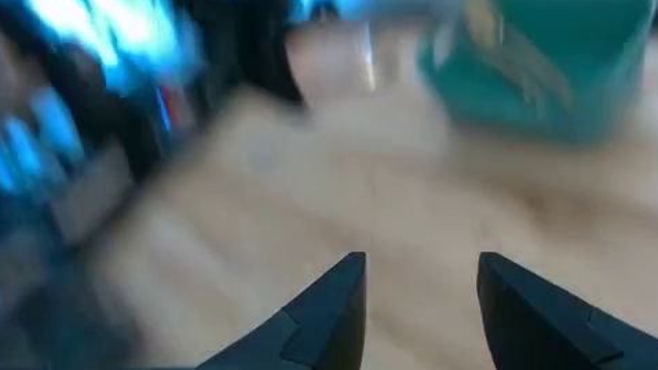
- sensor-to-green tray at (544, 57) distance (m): 0.49
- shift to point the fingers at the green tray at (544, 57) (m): right by 0.16 and up by 0.03
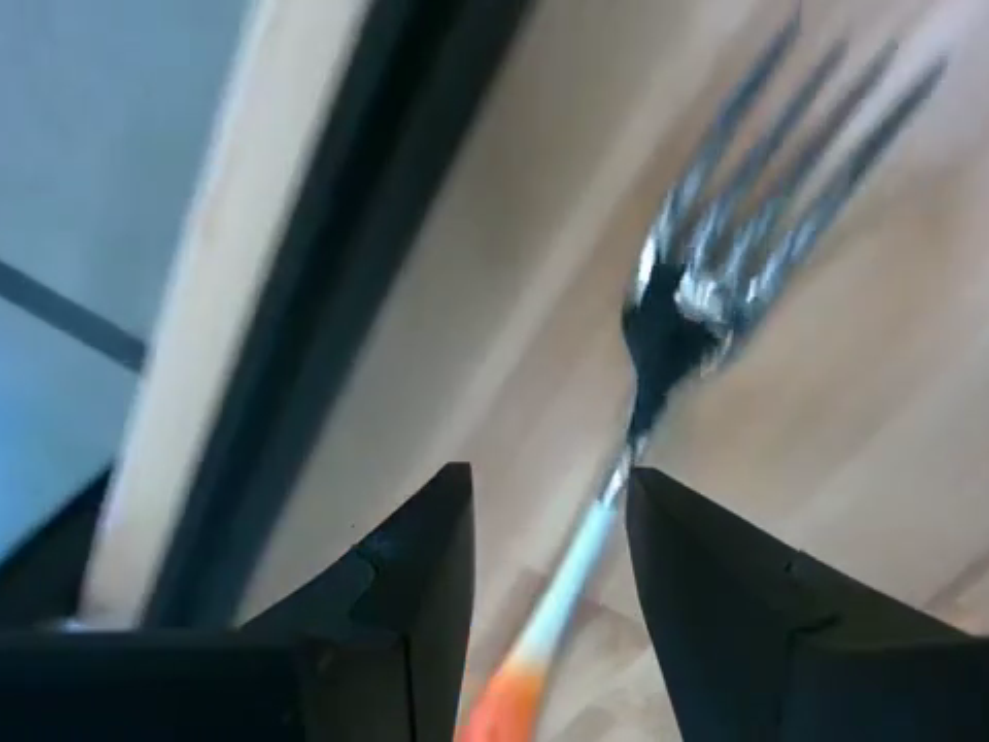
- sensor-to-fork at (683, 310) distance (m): 0.13
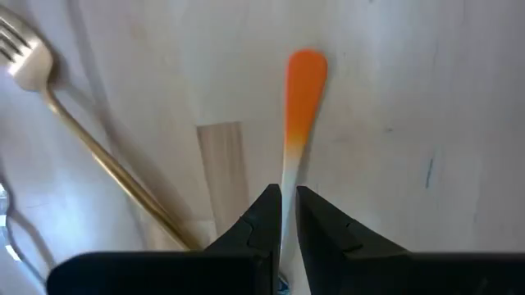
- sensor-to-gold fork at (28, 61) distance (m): 0.13
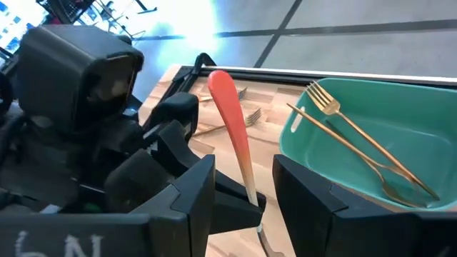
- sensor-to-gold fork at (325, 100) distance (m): 0.36
